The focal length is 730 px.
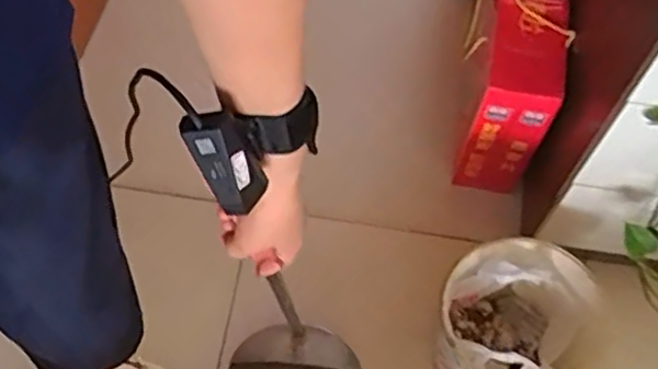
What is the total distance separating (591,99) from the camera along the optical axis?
1096 millimetres

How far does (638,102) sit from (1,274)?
2.343ft

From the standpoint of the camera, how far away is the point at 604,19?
1.063 m

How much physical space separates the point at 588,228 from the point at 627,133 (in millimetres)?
256

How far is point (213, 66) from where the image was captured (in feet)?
1.428

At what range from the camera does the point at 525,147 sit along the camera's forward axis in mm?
1191

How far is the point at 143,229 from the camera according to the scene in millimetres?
1385

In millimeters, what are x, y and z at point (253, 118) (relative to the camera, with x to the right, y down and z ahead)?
(-48, -41, 460)

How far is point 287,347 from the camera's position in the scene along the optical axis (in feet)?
3.683

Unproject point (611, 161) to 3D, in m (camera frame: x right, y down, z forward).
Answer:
(0.367, -0.028, 0.981)

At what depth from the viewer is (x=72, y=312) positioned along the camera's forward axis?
29.84 inches

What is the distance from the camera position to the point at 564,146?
1.164m

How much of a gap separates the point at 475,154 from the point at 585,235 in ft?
0.724

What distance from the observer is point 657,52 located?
0.803 metres

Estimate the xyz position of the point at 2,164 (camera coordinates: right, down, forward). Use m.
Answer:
(-0.232, -0.013, 0.508)
